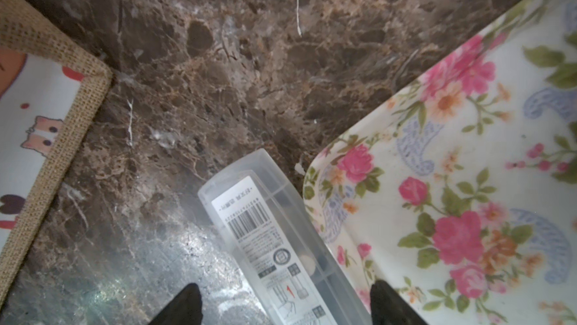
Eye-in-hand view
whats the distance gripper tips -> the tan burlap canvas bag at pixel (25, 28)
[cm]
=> It's 15.8 cm.
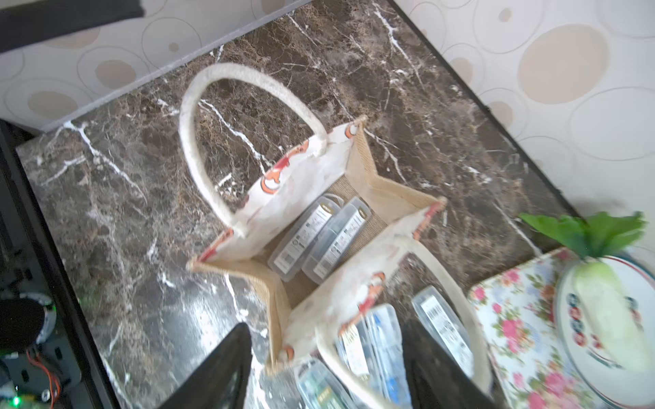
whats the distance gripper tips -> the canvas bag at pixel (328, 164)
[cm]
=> It's 21.7 cm.
